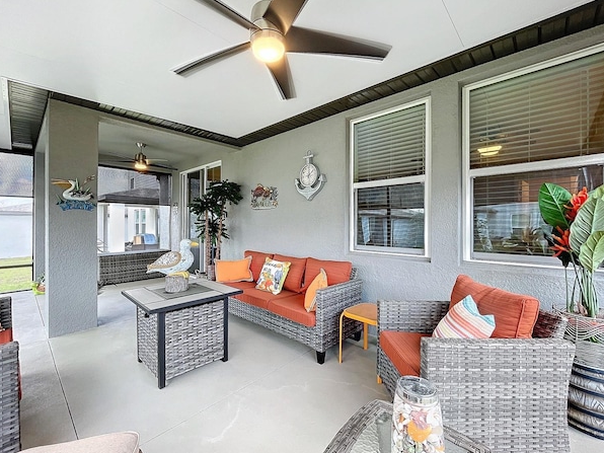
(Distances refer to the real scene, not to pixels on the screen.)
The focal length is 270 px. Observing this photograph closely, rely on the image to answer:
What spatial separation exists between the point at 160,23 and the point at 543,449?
3620 mm

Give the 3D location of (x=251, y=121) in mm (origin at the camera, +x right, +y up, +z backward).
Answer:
(-759, 1580, -4065)

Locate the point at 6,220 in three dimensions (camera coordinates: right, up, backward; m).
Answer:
(-5.92, 0.12, -5.30)

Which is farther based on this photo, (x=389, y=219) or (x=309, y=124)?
(x=309, y=124)

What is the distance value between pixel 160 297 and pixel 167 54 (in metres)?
2.19

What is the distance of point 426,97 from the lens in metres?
3.01

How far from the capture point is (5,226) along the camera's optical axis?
17.4ft

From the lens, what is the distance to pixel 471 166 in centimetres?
277

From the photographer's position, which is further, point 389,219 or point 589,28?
point 389,219

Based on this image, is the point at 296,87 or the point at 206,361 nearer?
the point at 206,361

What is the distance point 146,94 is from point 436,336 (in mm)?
3784

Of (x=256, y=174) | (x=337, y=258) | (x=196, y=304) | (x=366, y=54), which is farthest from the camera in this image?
(x=256, y=174)

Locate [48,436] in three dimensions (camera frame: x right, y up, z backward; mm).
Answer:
(-1648, -1358, -1734)

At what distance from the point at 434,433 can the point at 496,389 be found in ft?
3.04

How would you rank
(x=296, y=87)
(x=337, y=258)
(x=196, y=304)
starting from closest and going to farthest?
(x=196, y=304), (x=296, y=87), (x=337, y=258)

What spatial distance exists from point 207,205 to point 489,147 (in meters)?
4.35

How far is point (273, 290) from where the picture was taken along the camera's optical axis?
3.42 meters

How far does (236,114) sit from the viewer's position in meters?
3.79

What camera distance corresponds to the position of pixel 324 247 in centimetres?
387

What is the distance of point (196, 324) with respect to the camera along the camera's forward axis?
2.51 meters

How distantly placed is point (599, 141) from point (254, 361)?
3.47 metres

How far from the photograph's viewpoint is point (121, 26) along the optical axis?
203cm

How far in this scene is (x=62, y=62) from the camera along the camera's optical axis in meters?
2.47
